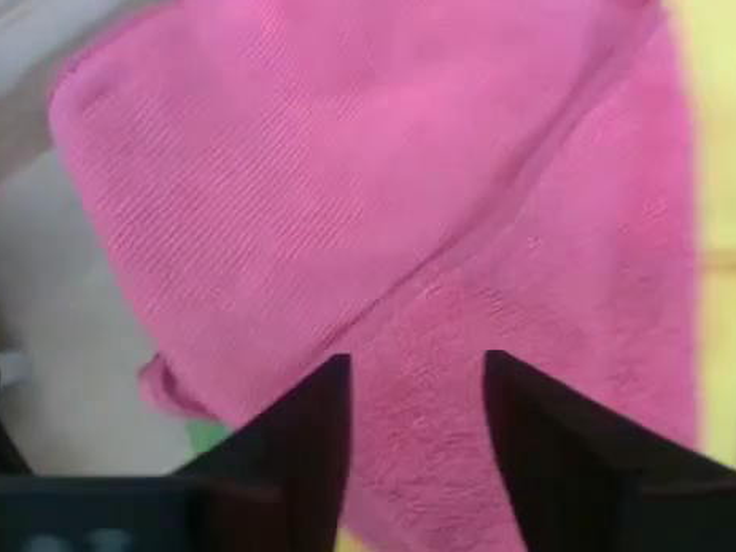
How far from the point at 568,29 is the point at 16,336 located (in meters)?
0.210

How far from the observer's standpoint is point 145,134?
14.6cm

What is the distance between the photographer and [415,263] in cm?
14.9

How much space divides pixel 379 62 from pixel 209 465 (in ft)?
0.415

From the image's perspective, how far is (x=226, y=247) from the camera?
0.144 m

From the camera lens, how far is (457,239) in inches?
5.85

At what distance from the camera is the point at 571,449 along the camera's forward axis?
6.7cm

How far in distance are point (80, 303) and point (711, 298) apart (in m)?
0.212

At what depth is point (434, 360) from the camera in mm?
149

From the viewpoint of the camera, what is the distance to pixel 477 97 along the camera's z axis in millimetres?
148

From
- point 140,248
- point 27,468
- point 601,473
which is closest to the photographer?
point 601,473

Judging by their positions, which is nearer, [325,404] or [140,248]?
[325,404]

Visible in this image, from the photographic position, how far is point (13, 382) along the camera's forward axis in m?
0.183

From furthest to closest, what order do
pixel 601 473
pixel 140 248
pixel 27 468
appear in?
1. pixel 27 468
2. pixel 140 248
3. pixel 601 473

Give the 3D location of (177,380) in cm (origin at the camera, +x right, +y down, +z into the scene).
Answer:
(-5.3, 2.9, 14.3)

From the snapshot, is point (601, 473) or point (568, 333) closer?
point (601, 473)

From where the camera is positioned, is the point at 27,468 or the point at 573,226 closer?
the point at 573,226

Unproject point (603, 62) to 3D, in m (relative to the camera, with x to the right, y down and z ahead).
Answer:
(0.069, -0.062, 0.151)

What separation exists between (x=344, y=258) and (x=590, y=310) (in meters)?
0.072

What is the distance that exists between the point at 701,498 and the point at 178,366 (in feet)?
0.408

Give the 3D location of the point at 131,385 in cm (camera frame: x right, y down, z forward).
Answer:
(-8.4, 3.9, 18.2)

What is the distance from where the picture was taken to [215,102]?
0.151m

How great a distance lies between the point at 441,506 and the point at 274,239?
9.2 cm
